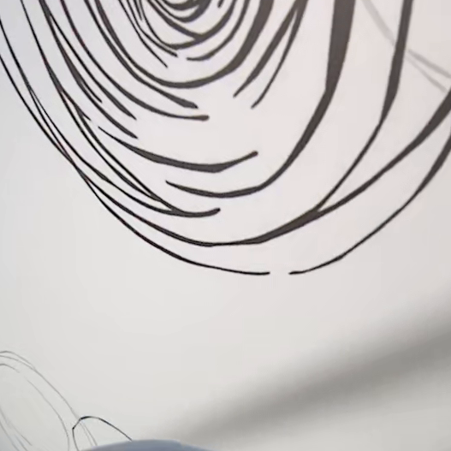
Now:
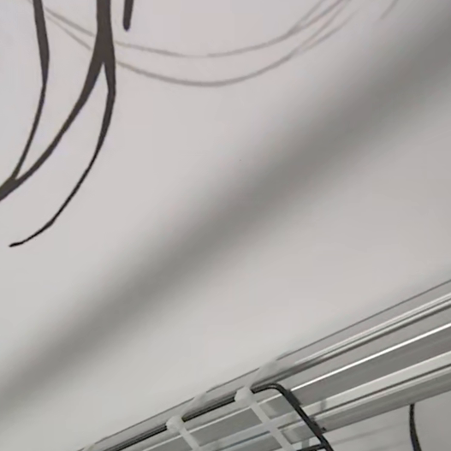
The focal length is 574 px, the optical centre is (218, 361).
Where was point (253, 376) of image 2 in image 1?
out of view
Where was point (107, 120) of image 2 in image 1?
[439, 163]
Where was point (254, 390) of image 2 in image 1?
out of view
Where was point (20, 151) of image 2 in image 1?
[332, 184]
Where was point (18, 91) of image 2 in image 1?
[350, 128]
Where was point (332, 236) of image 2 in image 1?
out of view
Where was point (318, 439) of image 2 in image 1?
out of view
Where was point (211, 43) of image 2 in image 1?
out of view
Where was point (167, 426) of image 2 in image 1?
out of view
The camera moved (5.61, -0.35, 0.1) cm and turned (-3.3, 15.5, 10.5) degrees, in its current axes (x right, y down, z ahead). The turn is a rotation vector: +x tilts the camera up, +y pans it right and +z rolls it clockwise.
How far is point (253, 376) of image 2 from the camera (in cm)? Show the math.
In image 1: out of view, so can't triangulate
Estimated depth: about 29.0 cm
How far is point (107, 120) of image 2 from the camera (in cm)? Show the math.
In image 1: (439, 163)
Lens distortion: small, but non-square pixels can throw off triangulation
Estimated depth: about 24.1 cm
